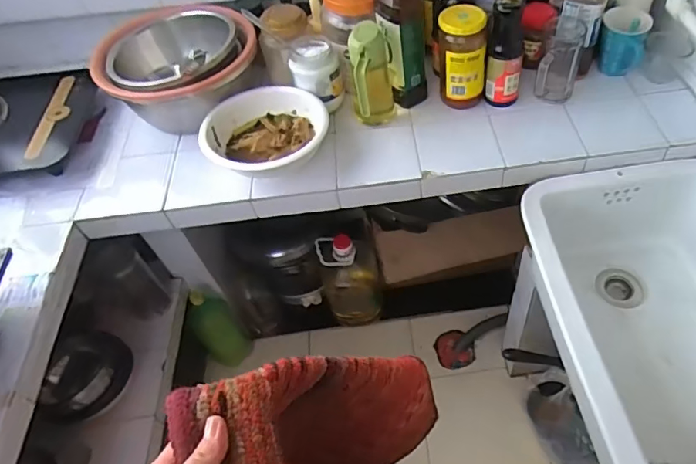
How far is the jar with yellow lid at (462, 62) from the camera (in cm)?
94.1
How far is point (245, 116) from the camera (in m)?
0.883
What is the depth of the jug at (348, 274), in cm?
137.6
